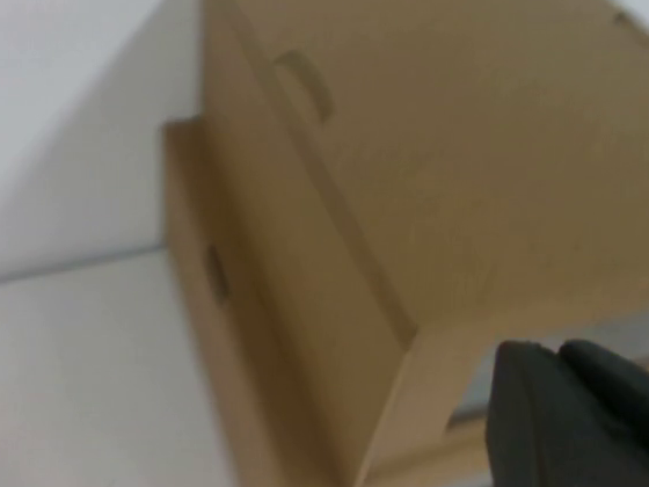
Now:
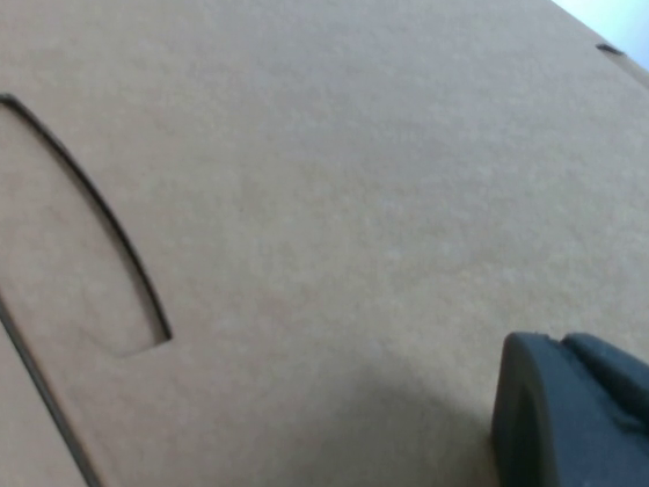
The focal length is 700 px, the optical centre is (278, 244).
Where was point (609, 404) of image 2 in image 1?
on the gripper
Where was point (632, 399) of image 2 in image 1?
on the gripper
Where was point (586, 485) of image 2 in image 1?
on the gripper
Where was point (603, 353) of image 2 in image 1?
on the gripper
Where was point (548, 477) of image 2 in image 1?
on the gripper
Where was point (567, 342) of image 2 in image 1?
on the gripper
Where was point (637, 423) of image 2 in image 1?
on the gripper
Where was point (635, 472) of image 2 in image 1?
on the gripper
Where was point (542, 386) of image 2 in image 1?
on the gripper
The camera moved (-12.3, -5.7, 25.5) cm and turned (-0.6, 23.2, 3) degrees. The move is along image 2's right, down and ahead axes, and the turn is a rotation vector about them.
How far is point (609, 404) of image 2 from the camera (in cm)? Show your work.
In image 1: it moves with the camera, so can't triangulate
Estimated depth ≈ 8.9 cm
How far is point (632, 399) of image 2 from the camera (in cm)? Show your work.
In image 1: it moves with the camera, so can't triangulate
Estimated depth ≈ 9.0 cm
